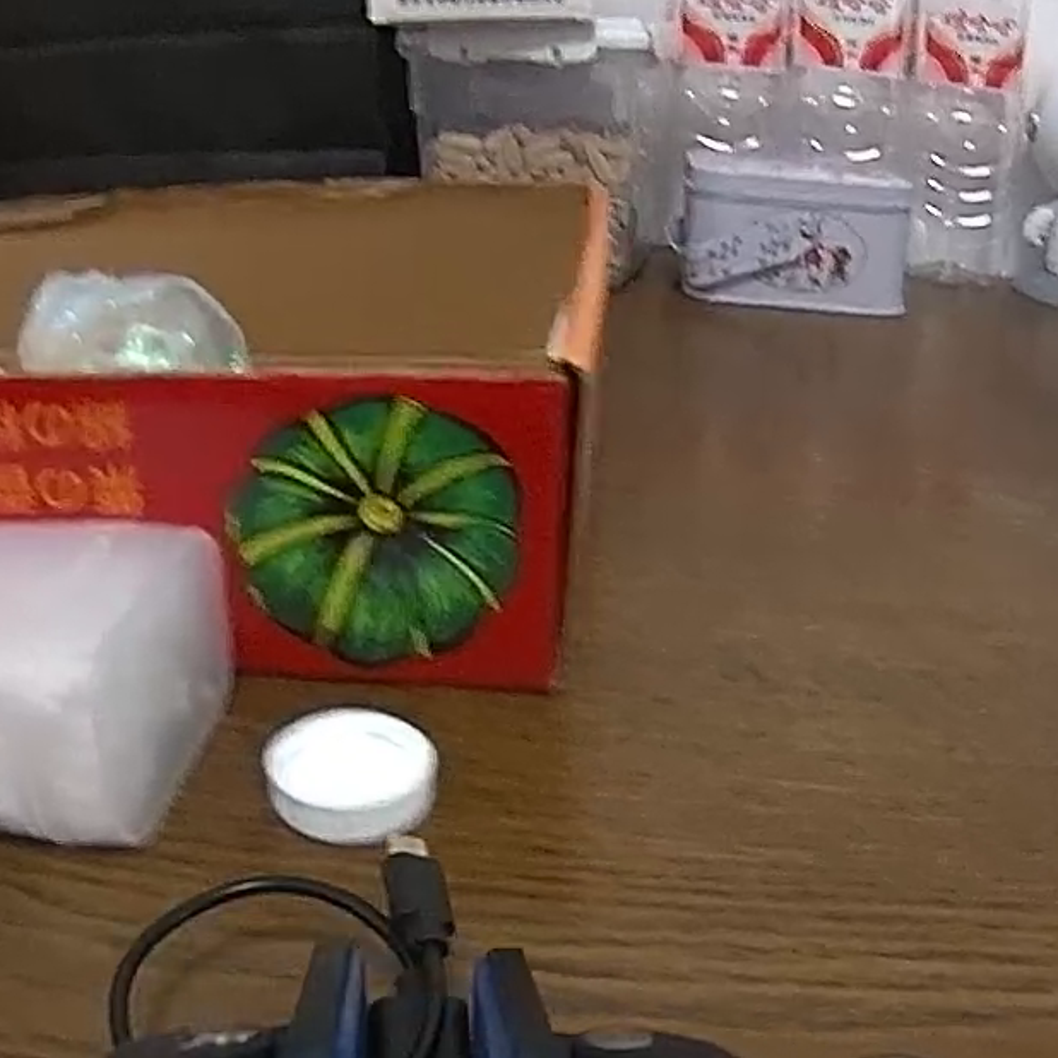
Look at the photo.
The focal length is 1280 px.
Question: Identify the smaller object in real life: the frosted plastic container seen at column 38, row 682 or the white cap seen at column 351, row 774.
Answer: The white cap

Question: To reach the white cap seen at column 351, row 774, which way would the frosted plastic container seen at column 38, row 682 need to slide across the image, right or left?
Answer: Right

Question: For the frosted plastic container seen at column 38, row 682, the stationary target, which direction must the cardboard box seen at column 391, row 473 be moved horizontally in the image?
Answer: Left

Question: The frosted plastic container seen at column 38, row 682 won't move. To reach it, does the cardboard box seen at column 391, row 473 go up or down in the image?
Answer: Down

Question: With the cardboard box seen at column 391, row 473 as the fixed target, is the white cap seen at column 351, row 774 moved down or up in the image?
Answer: Up

